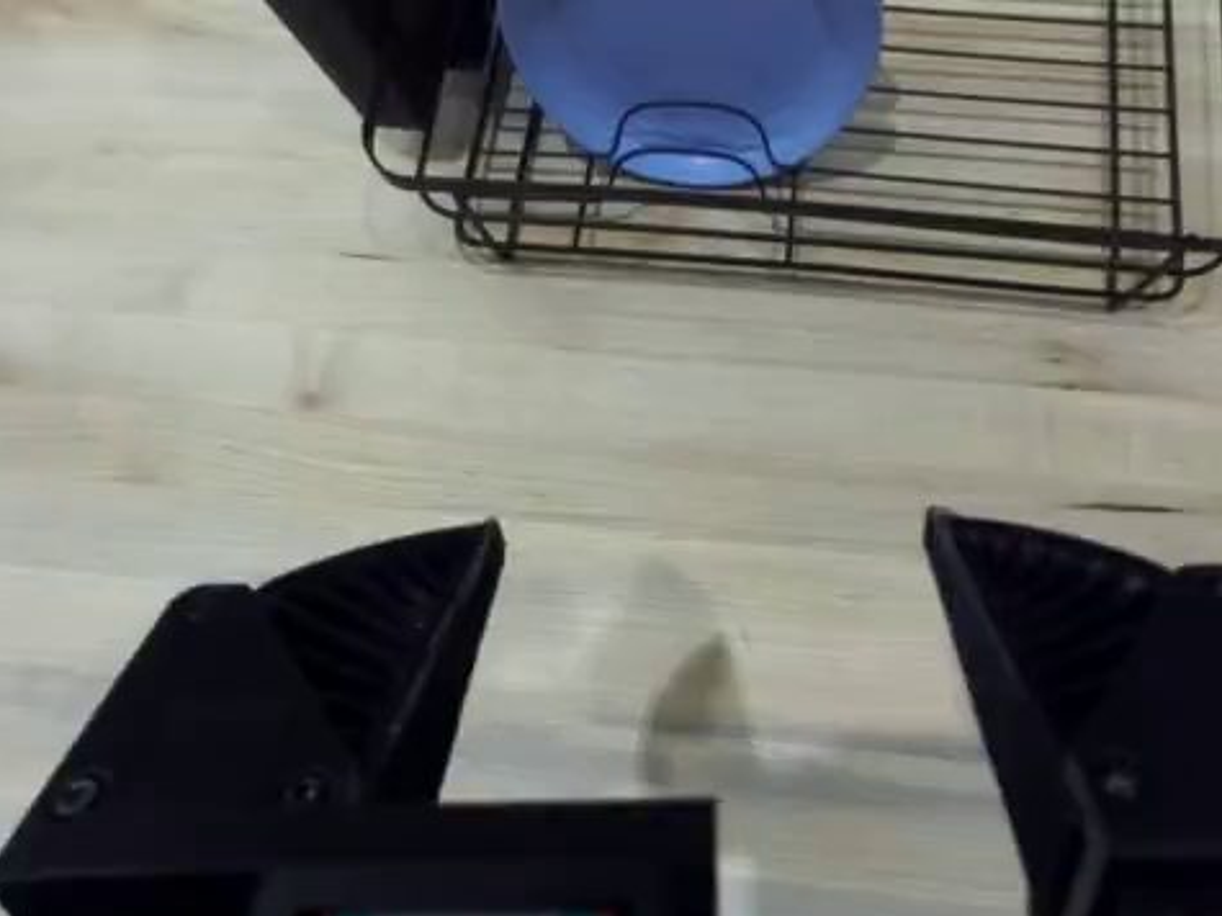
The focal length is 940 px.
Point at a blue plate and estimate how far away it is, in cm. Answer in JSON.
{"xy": [657, 75], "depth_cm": 47.0}
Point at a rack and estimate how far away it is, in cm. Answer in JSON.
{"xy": [1053, 153], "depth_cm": 50.8}
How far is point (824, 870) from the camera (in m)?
0.414
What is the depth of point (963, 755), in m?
0.425
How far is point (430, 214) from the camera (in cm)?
51.8
